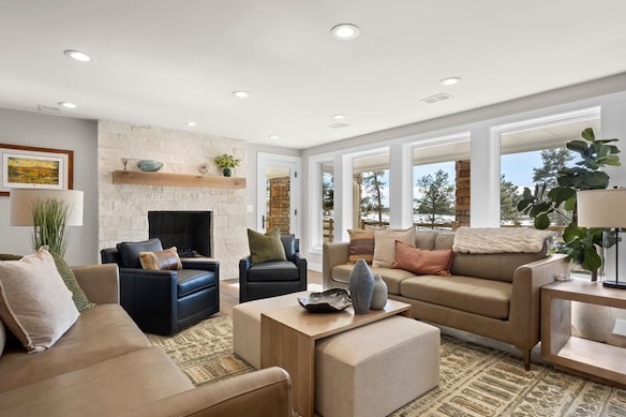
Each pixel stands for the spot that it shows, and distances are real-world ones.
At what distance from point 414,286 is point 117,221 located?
3.81 m

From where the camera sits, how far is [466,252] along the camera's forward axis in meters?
3.28

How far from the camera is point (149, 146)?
4.85 metres

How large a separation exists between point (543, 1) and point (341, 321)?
2.15 m

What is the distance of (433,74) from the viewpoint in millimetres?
2947

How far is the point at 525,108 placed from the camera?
3530mm

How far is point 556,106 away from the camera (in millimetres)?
3309

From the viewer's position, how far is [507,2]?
1.94 metres

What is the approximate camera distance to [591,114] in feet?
10.6

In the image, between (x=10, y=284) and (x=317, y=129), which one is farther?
(x=317, y=129)

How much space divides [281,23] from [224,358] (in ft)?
7.64

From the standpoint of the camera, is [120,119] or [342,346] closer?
[342,346]

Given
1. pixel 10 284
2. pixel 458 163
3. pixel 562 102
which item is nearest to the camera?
pixel 10 284

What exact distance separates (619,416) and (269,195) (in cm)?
518

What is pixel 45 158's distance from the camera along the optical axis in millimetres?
4247

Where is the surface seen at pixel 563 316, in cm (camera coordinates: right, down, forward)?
(187, 81, 252)

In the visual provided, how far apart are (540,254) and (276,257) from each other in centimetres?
264

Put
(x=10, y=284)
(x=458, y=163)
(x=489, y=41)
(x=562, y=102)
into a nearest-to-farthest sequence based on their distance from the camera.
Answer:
(x=10, y=284)
(x=489, y=41)
(x=562, y=102)
(x=458, y=163)

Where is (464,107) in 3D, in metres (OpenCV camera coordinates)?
(1.73, -1.14, 3.90)

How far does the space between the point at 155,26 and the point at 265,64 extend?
830 mm

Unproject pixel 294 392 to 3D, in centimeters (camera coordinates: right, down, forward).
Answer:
(-10, 100, 187)

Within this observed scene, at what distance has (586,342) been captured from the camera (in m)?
2.53
